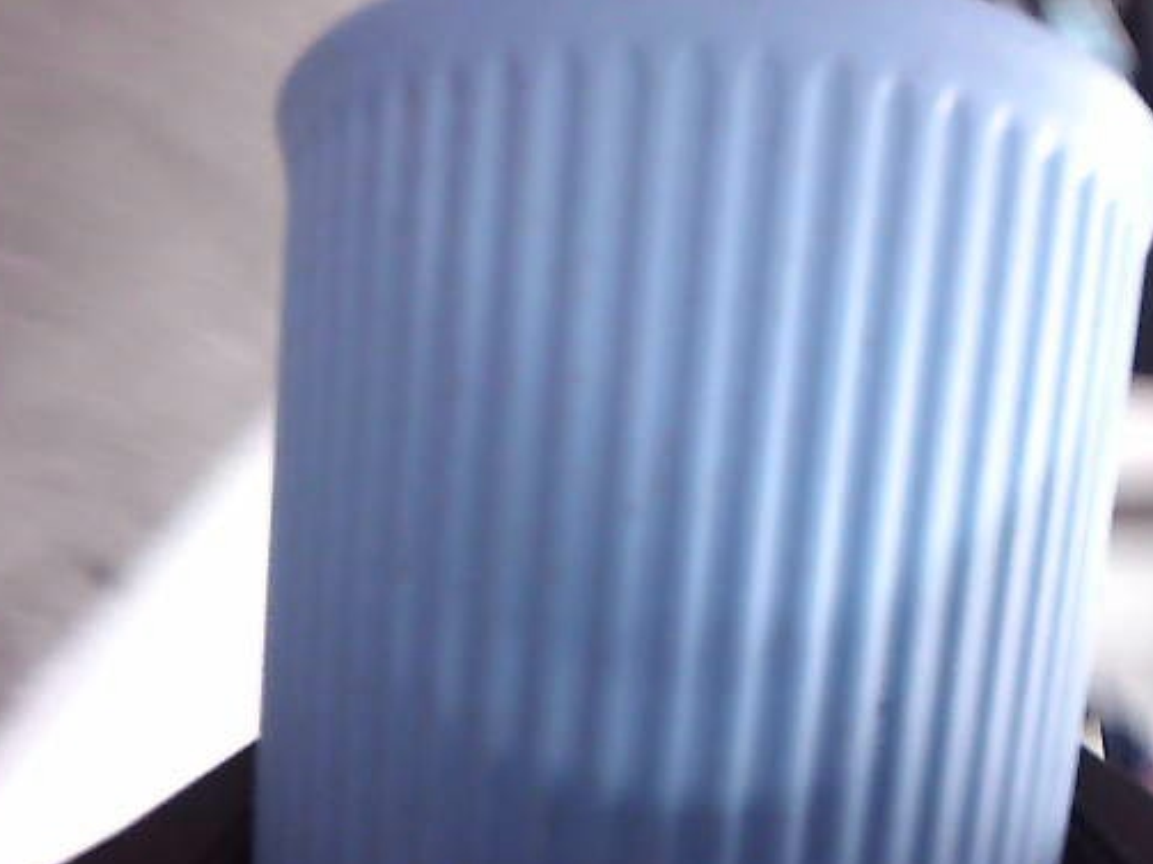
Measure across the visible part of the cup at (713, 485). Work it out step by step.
Physical size ≈ 5.9 cm
Opposite edges: (278, 469), (1107, 500)
Apparent size = √((1107 - 278)² + (500 - 469)²) = 830 px
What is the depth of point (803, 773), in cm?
6.4
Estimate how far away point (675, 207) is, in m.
0.061
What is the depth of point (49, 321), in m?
0.232
